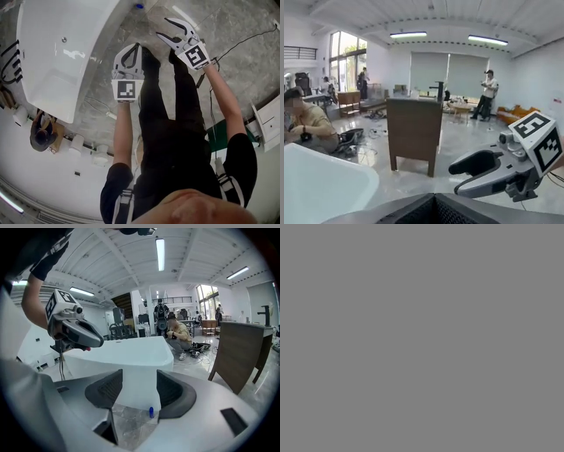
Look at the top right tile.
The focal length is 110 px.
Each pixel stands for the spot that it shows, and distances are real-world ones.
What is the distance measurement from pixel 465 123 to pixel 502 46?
3669 mm

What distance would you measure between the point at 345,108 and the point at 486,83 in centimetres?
466.4

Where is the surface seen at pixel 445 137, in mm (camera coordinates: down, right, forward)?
(525, 447, 2288)

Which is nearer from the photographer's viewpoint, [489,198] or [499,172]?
[499,172]

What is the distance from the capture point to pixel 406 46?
5090 millimetres

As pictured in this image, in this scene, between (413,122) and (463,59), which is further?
(463,59)

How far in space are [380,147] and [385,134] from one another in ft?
1.69

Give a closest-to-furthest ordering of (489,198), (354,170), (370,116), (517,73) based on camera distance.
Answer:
(354,170) → (489,198) → (370,116) → (517,73)

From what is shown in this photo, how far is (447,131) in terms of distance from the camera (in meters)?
2.71

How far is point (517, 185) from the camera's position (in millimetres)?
119

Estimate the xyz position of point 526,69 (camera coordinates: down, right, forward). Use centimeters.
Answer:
(-180.8, 373.2, 341.4)

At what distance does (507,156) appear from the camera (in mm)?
157

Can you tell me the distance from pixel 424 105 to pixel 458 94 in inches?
184.83

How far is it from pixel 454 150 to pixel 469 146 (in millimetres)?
383

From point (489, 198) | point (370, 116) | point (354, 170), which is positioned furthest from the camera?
point (370, 116)

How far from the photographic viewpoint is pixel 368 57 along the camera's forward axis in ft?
17.85

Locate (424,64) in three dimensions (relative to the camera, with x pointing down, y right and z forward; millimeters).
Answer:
(-2189, 2, 5235)

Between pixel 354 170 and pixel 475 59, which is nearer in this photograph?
pixel 354 170

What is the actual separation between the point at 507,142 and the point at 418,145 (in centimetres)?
93.5

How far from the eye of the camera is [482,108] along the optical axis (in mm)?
4110

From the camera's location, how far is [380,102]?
4.68 meters

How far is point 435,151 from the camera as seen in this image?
103.9 cm

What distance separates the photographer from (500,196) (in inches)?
30.86
